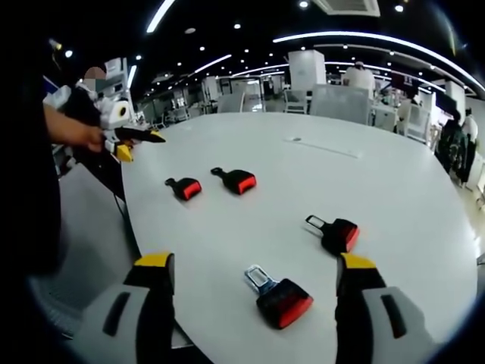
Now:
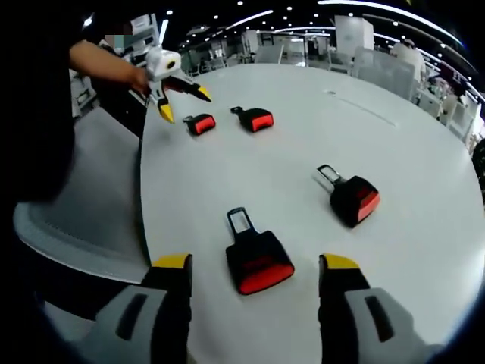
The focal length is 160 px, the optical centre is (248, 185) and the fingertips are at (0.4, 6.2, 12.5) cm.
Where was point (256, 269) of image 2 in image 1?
[287, 306]
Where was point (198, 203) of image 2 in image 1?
[211, 266]
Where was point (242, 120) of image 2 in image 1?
[225, 182]
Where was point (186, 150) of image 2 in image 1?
[180, 217]
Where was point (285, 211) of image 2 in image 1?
[289, 260]
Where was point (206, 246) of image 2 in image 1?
[234, 303]
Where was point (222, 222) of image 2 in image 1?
[241, 281]
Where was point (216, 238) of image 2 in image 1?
[240, 295]
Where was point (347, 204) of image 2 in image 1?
[336, 243]
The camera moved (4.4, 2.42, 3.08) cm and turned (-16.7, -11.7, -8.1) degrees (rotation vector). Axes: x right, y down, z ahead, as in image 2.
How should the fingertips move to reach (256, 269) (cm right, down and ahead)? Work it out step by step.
In image 1: (287, 306)
Lens distortion: too large to triangulate
Estimated depth ~ 10.7 cm
Right of the camera ~ 0.6 cm
Down from the camera ~ 6.2 cm
Offset = (right, down, depth) - fingertips = (0.6, 6.2, 10.7) - (0.4, 6.2, 12.5) = (0.2, 0.0, -1.8) cm
If I closed now, would that point be between the fingertips? yes
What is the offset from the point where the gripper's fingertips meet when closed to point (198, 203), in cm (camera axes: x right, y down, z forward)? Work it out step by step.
In image 1: (211, 266)
Lens distortion: too large to triangulate
Estimated depth ~ 19.9 cm
Right of the camera = (x - centre x) * depth / focal length = (198 - 248) * 19.9 / 160 = -6.2 cm
Down from the camera = (y - centre y) * depth / focal length = (203 - 185) * 19.9 / 160 = 2.2 cm
Offset = (right, down, depth) - fingertips = (-6.2, 2.2, 19.9) - (0.4, 6.2, 12.5) = (-6.6, -4.0, 7.4) cm
If I closed now, would that point be between the fingertips? no
